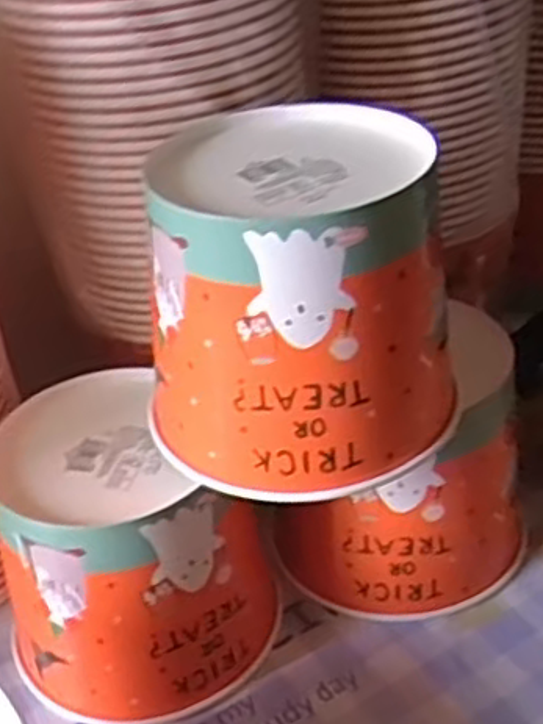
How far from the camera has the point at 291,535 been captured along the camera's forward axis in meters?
0.59

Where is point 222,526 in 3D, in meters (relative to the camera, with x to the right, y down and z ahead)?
(-0.025, 0.085, 0.481)

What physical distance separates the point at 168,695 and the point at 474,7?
0.42 meters

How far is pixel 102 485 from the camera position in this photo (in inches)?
18.79

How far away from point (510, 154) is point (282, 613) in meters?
0.33

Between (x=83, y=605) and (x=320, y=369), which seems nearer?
(x=320, y=369)

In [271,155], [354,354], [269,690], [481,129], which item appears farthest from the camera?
[481,129]

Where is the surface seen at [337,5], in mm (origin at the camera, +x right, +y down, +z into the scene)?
(37, -202, 550)

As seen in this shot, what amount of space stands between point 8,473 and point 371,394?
7.70 inches

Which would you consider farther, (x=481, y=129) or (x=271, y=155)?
(x=481, y=129)

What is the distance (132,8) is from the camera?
18.06 inches

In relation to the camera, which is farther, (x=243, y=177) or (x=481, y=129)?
(x=481, y=129)

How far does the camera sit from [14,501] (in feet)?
1.50

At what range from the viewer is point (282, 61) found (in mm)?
511

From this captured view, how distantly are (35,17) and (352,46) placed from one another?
190 millimetres

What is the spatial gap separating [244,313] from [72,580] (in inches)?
6.54

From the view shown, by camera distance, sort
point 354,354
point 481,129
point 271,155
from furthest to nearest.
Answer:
point 481,129
point 271,155
point 354,354

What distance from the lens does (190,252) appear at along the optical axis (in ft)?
1.32

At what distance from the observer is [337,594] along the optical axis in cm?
55.4

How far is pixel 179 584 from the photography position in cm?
46.5

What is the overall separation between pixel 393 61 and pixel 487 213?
0.13 meters

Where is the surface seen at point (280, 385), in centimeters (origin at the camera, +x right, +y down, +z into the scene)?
(0.4, 1.1, 41.2)

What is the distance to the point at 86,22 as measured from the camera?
0.46 metres
